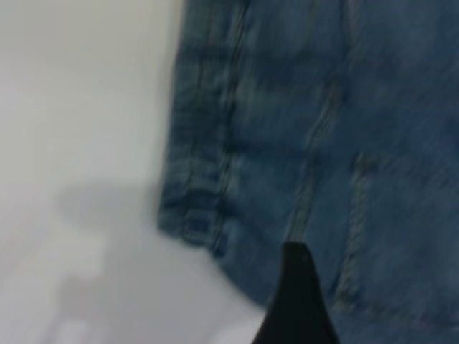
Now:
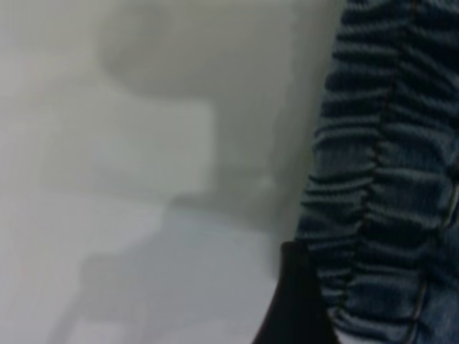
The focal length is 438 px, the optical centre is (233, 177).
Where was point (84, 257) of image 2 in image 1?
[63, 222]
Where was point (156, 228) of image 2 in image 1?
[99, 207]
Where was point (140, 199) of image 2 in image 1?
[92, 193]
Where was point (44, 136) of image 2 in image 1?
[48, 164]
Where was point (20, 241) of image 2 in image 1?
[32, 214]
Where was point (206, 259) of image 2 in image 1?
[124, 223]
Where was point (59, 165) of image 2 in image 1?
[54, 178]
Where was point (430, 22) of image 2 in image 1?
[215, 116]
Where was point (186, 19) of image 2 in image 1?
[115, 115]
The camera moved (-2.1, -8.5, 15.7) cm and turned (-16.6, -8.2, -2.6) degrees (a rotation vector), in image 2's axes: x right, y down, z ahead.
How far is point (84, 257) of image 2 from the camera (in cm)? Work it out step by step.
In image 1: (63, 222)
Lens distortion: small
Corrected for the turn = (63, 222) rotated by (16.6, 8.2, 2.6) degrees = (131, 88)
Disparity in y = 88 - 257 = -169 px
Pixels from centre = 88 - 177 = -89 px
Depth = (focal length * move down - pixels from centre * move ahead) / disparity = (438 * (-8.5) - (-89) * 15.7) / (-169) = (-3723 - (-1397.3)) / (-169) = -2325.7 / (-169) = 13.8 cm
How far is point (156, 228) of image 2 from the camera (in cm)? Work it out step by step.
In image 1: (99, 207)
Lens distortion: small
Corrected for the turn = (99, 207) rotated by (16.6, 8.2, 2.6) degrees = (165, 75)
Disparity in y = 75 - 228 = -153 px
Pixels from centre = 75 - 177 = -102 px
Depth = (focal length * move down - pixels from centre * move ahead) / disparity = (438 * (-8.5) - (-102) * 15.7) / (-153) = (-3723 - (-1601.4)) / (-153) = -2121.6 / (-153) = 13.9 cm
